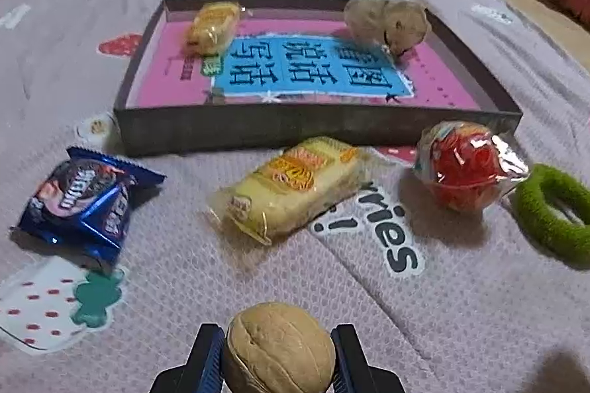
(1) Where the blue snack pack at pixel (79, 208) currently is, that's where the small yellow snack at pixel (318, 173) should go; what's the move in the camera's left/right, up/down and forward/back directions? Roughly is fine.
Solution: Left: 5 inches, down: 1 inch, back: 1 inch.
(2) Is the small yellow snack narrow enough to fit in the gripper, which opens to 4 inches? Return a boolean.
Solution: True
